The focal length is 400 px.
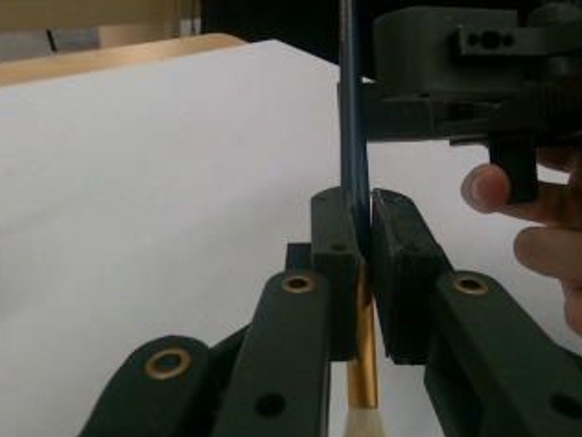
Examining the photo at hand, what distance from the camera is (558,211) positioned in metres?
0.167

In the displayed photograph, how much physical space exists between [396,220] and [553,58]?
7.3cm

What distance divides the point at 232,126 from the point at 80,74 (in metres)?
0.160

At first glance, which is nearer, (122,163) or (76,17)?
(122,163)

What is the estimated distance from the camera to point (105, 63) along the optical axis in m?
0.464

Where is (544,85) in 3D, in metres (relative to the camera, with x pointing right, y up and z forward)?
(0.077, 0.040, 0.116)

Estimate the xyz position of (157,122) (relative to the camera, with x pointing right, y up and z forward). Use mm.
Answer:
(-112, 81, 345)

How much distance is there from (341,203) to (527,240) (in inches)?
3.78

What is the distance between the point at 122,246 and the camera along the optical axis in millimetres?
231

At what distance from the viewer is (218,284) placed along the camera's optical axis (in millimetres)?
220

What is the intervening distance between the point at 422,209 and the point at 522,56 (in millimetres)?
205

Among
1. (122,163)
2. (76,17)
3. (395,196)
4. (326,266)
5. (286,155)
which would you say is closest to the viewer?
(326,266)

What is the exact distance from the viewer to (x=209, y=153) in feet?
1.049

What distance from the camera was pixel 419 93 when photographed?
115 millimetres

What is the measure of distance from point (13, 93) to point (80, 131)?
8.1cm

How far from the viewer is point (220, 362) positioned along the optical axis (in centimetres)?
6.6

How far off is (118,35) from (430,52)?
2139mm

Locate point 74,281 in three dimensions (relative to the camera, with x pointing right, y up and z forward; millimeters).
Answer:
(-108, -32, 208)

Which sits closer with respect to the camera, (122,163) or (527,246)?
(527,246)

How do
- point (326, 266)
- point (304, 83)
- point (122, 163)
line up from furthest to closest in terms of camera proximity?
point (304, 83) → point (122, 163) → point (326, 266)

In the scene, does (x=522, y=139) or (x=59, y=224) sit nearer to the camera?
(x=522, y=139)

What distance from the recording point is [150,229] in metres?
0.244

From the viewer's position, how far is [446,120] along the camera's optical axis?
6.86 inches
